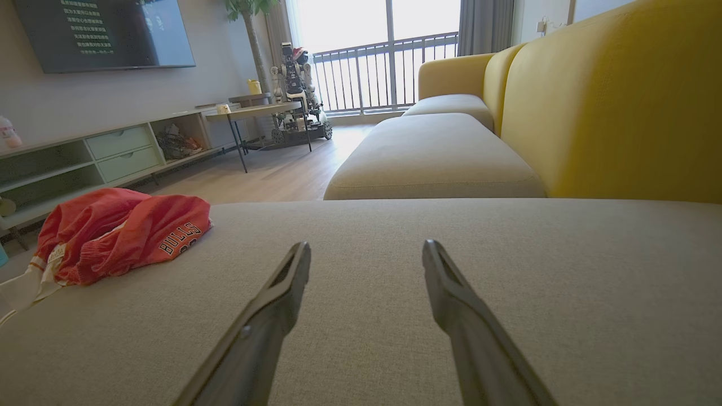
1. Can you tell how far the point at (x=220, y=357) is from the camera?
0.06 meters
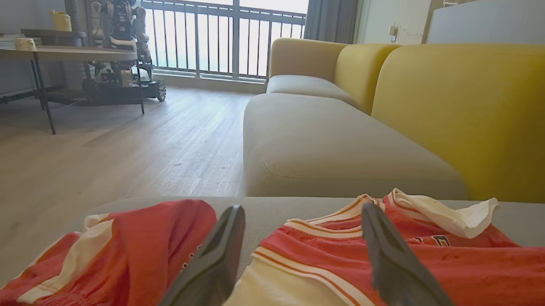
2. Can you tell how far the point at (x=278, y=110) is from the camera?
1.24 meters
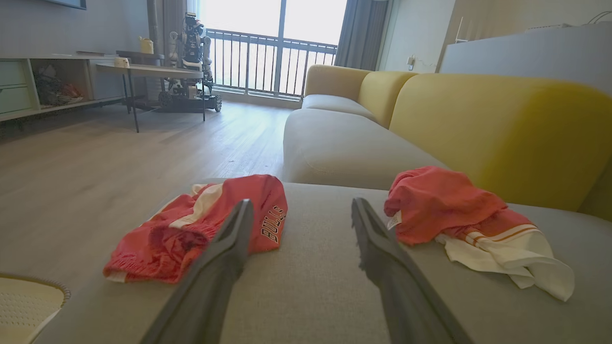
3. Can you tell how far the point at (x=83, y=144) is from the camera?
1.60 meters
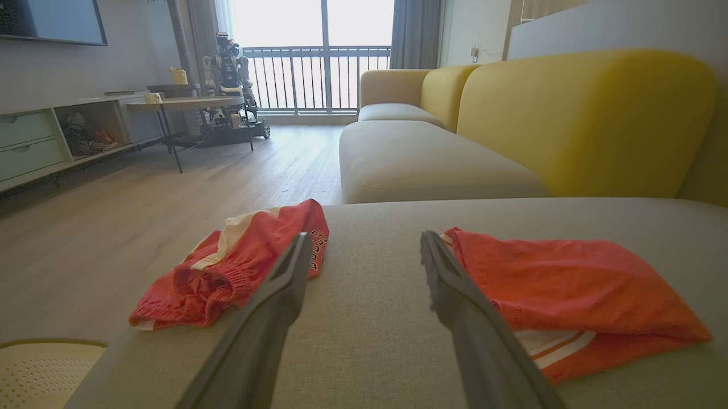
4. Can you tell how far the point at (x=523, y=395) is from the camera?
0.05 meters
